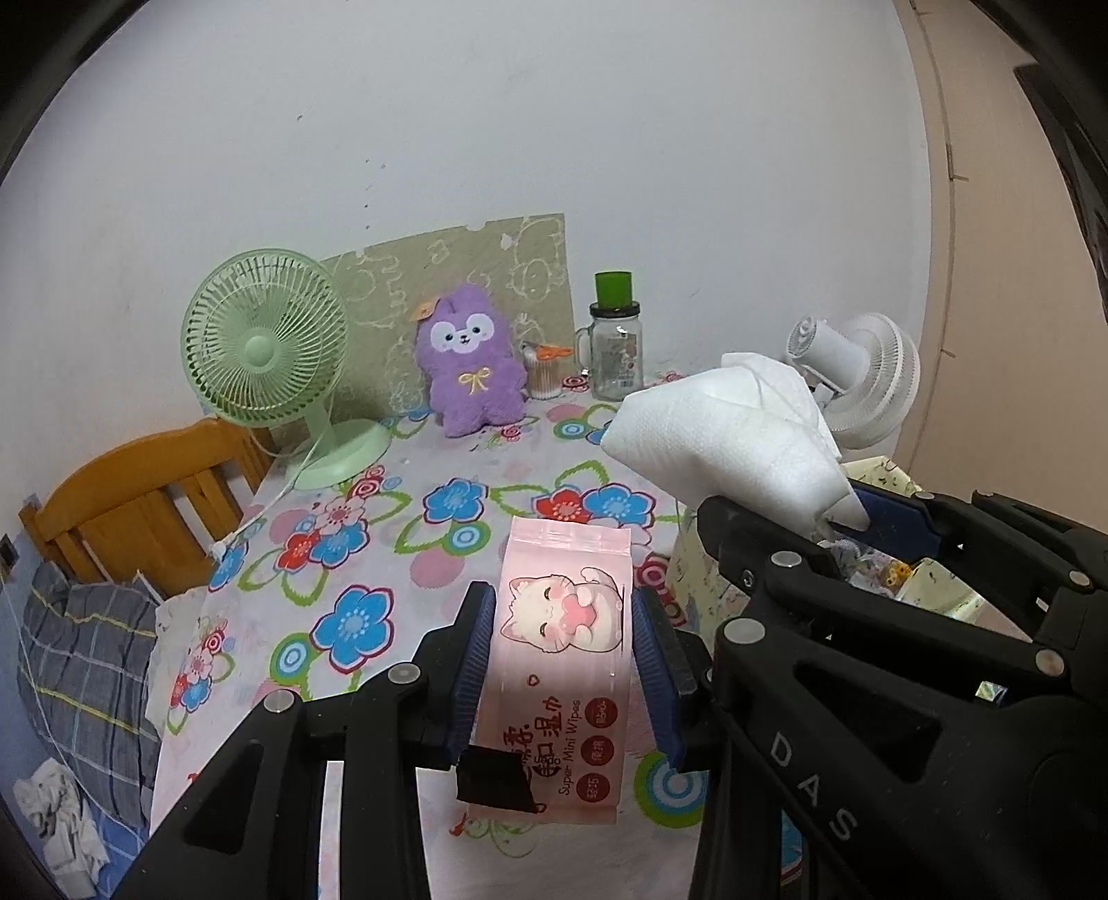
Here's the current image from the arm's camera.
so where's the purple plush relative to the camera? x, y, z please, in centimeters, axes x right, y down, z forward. [-13.0, -19.0, 55.1]
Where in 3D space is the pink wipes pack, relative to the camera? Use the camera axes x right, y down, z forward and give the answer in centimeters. [0.0, 4.6, 10.9]
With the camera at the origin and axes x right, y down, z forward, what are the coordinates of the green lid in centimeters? [7.4, -26.7, 53.0]
